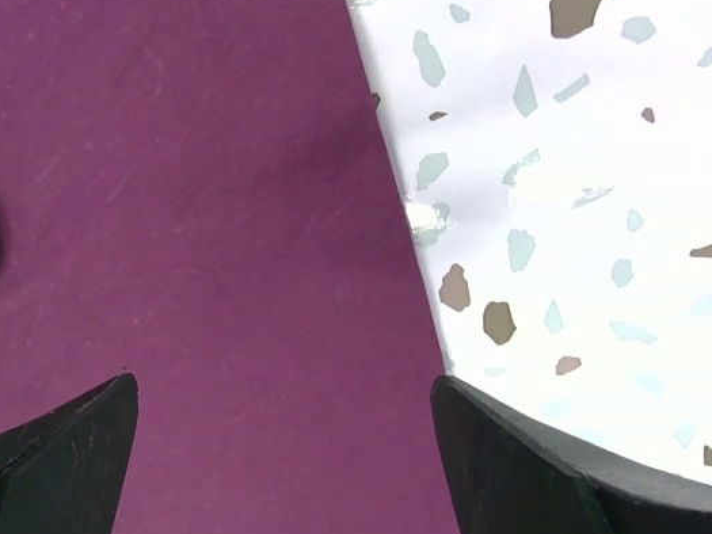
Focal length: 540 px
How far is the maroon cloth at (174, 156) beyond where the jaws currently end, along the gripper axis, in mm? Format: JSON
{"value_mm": 105}

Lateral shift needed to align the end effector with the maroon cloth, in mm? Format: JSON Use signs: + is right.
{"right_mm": -44}

